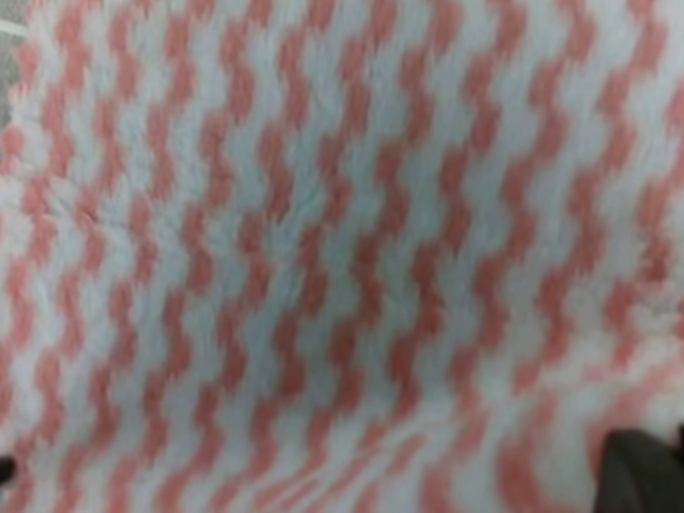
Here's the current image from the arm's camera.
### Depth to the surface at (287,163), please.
7.9in

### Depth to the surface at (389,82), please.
8.0in

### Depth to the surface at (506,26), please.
7.8in

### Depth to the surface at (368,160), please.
7.6in

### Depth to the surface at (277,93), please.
8.2in

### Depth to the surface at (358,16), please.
8.2in

